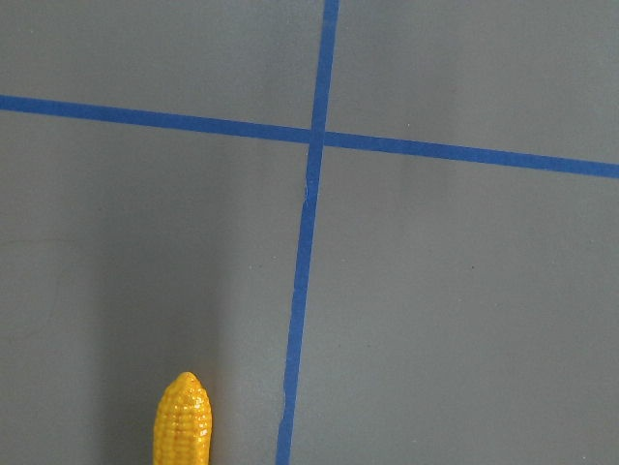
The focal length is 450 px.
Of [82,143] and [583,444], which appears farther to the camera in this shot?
[583,444]

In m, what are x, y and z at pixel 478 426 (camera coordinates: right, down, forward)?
(0.128, 0.148, 0.337)

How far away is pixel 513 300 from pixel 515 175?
0.093 m

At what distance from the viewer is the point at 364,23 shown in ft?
1.032

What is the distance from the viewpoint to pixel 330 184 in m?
0.320

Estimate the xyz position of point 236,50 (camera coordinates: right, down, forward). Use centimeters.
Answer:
(-5.1, -12.5, 31.1)

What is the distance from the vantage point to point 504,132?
32.5cm

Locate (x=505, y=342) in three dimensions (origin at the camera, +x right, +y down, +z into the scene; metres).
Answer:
(0.147, 0.084, 0.335)

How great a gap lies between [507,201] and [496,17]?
132 mm

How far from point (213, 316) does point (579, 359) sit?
27.9cm

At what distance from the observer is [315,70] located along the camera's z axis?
31.5cm

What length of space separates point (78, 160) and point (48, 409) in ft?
0.589

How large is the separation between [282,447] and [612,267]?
0.282 m

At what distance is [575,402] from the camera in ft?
1.119

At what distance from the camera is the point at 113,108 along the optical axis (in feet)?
1.014

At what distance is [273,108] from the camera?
0.315 metres

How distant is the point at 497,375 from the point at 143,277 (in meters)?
0.271

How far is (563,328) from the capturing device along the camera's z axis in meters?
0.337

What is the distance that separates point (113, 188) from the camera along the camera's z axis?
1.025 ft
